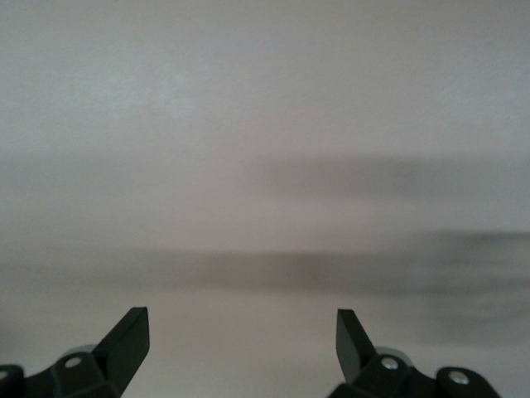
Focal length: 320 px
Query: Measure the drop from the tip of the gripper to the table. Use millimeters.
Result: 106 millimeters.
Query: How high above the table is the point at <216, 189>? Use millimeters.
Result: 0 millimeters.
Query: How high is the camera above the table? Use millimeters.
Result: 253 millimeters.
